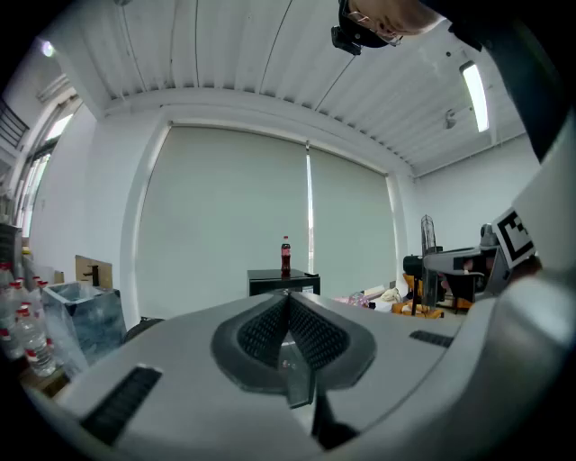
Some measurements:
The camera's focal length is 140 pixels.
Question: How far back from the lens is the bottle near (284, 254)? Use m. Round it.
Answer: about 0.8 m

